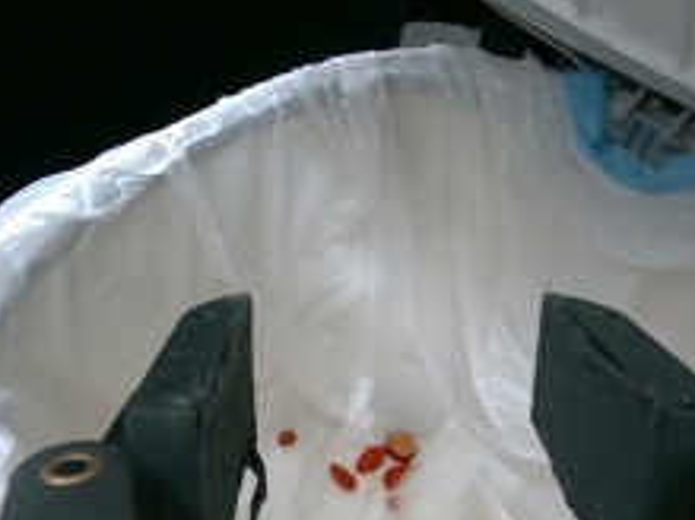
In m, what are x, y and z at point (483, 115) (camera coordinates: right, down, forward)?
(0.044, -0.047, 0.228)

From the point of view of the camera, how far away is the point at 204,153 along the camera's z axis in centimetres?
20.4

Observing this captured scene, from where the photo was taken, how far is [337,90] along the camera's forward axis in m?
0.223

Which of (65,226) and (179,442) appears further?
(65,226)

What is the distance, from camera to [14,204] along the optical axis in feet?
0.571

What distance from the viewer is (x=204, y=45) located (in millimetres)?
1107

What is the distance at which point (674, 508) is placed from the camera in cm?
7.0

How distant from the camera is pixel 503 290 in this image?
0.863 feet

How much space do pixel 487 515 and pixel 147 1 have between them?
0.925 metres

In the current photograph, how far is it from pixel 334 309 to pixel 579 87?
136 millimetres

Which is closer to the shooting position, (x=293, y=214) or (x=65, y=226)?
(x=65, y=226)

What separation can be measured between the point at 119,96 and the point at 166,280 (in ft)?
3.143

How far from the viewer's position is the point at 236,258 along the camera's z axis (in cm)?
24.1

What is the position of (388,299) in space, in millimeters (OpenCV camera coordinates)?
(18, 17, 297)

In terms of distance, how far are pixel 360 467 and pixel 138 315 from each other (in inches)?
6.00

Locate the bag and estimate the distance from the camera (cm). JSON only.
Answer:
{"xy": [144, 239], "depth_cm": 20.3}

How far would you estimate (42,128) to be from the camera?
1064 millimetres

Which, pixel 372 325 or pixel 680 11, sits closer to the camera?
pixel 680 11
